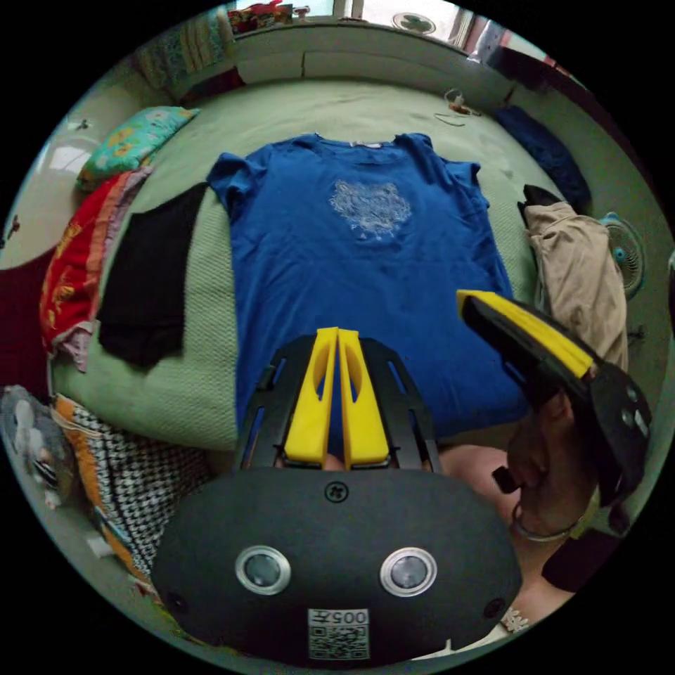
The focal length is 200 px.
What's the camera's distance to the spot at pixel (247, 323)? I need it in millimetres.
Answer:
The camera is 295 mm from the spot at pixel (247, 323).
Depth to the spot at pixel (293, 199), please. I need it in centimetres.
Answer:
31.7 cm from the camera.
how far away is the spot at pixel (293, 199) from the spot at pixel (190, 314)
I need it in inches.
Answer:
About 11.4 in apart.
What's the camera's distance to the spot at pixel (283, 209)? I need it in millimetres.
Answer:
I'd say 314 mm.
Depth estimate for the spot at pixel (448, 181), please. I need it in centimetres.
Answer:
Maybe 32.0 cm.
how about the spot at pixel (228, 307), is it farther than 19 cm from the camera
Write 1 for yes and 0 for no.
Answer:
1
